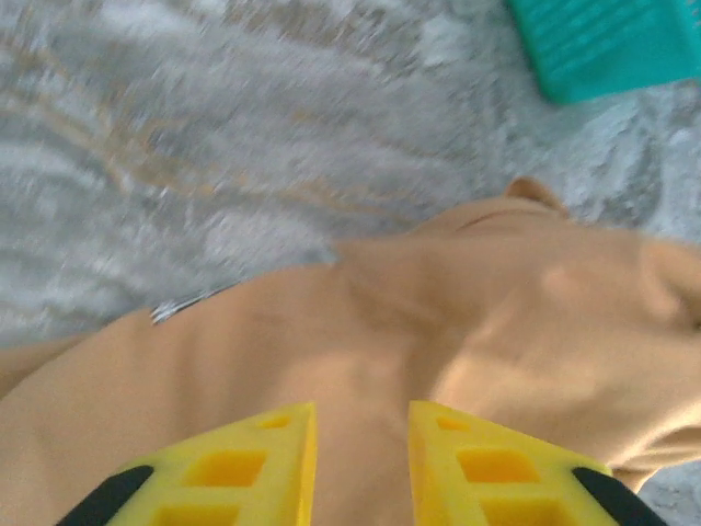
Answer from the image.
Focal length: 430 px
**Depth to the point at (241,505), please.
[a] 3.9 inches [b] 2.2 inches**
b

**Between the point at (197,122) and the point at (640,75), what's closest to the camera?
[a] the point at (640,75) [b] the point at (197,122)**
b

**Say the depth of the point at (612,143).
[a] 4.9 inches [b] 8.2 inches [c] 14.0 inches**
c

**How far away does the point at (170,86) sit from the point where this was shot?
[a] 7.4 inches [b] 72.3 inches [c] 33.8 inches [d] 15.8 inches**
a

**What is the direct line distance between the point at (170,86) and the point at (612,143)?
[a] 29.1 inches [b] 13.4 inches [c] 63.3 inches**
b

**What distance is the point at (587,90) from the camera at?
[a] 22.9 inches [b] 11.3 inches**
b

